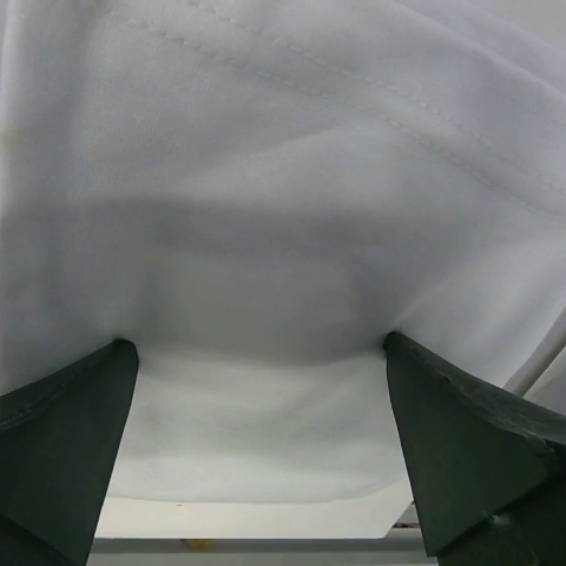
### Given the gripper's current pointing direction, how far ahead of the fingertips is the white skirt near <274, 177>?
14 mm

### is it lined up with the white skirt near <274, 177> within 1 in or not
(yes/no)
No

